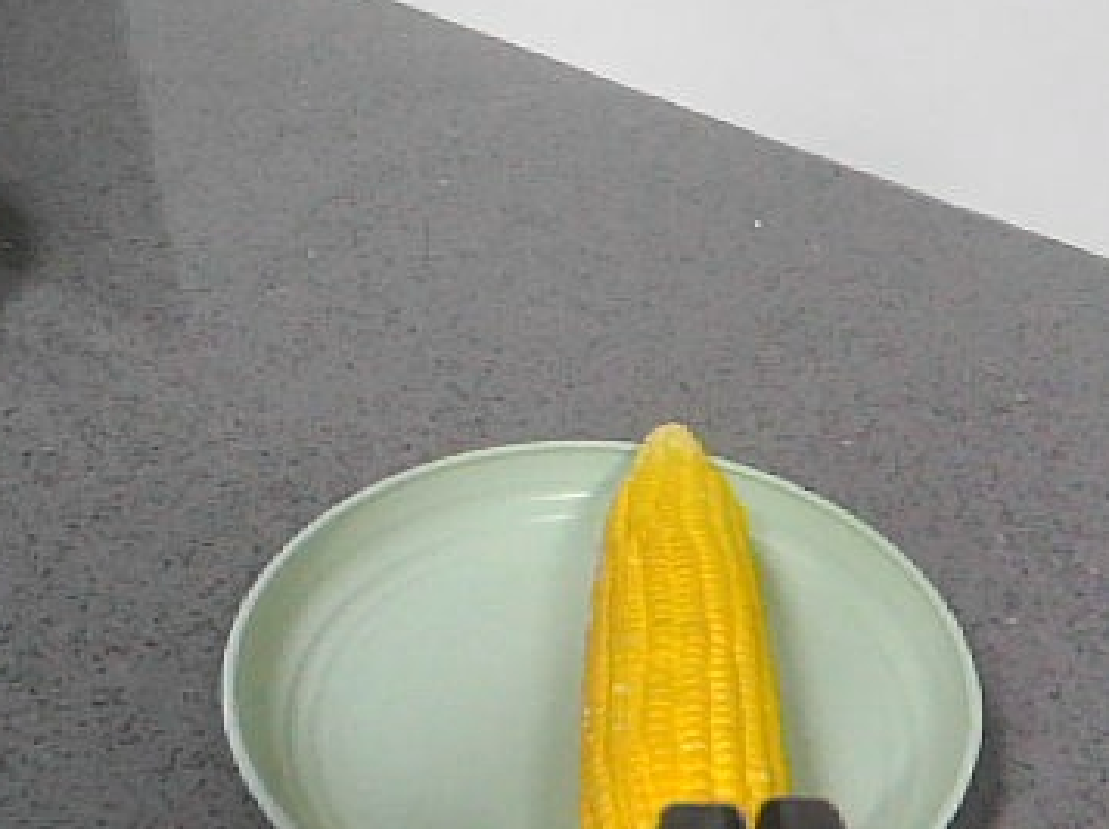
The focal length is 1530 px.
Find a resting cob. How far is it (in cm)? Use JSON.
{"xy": [681, 706], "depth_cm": 35.9}
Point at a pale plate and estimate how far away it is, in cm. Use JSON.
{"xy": [405, 644], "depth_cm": 40.8}
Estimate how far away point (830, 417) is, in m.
0.538
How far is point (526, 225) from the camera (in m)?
0.637
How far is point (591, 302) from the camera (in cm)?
59.0
